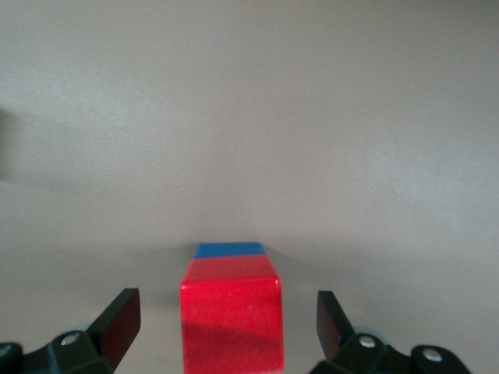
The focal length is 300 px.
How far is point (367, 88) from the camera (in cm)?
24.8
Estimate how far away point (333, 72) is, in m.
0.245
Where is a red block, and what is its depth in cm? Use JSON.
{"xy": [232, 319], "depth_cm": 14.9}
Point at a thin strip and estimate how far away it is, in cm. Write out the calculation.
Pixel: (229, 250)
Edges: (196, 251), (262, 247)
Size in the image = sqrt((262 - 196)^2 + (251 - 247)^2) = 66 px
Physical size ≈ 4.8 cm
Distance from the camera = focal length * physical size / size in the image = 300 * 4.8 / 66 = 21.8 cm
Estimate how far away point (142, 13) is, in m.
0.231
